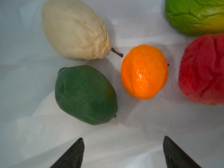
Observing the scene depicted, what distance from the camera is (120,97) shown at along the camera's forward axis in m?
0.151

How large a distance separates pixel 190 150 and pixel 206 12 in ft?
0.529

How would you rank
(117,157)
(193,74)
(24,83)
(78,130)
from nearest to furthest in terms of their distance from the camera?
(193,74), (117,157), (78,130), (24,83)

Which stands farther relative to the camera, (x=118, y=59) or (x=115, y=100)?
(x=118, y=59)

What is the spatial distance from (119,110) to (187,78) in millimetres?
100

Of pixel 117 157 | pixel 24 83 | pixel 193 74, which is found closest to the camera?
pixel 193 74

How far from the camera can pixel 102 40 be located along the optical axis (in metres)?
0.124

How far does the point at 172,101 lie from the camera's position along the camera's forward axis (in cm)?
12.9

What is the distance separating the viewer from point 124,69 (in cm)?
11.5

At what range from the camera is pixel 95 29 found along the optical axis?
0.116 metres

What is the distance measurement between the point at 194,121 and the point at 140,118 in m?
0.075

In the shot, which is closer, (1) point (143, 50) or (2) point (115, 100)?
(1) point (143, 50)

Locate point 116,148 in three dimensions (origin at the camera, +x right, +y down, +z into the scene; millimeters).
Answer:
(8, 97, 149)

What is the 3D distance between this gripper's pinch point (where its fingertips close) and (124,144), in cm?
6.5

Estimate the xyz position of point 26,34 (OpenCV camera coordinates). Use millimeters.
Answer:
(-171, -94, 216)

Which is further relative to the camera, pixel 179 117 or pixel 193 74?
pixel 179 117

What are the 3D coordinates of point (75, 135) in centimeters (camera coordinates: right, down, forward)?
(-6.3, 8.5, 17.1)

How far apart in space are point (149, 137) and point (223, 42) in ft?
0.435

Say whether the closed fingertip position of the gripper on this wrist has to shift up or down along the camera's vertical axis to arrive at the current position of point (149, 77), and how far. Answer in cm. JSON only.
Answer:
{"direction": "up", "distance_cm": 6.0}

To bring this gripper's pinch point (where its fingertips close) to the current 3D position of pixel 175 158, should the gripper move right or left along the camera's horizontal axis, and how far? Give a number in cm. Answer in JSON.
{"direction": "right", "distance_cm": 3.8}

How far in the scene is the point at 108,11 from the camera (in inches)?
6.54

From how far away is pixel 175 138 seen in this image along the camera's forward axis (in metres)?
0.125

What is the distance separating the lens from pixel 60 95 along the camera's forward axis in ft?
0.385

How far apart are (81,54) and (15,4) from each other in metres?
0.229

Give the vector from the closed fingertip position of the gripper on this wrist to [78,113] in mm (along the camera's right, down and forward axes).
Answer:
(-46, -23, 18)

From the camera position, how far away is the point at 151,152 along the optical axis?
132mm

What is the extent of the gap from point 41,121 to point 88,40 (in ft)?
0.574
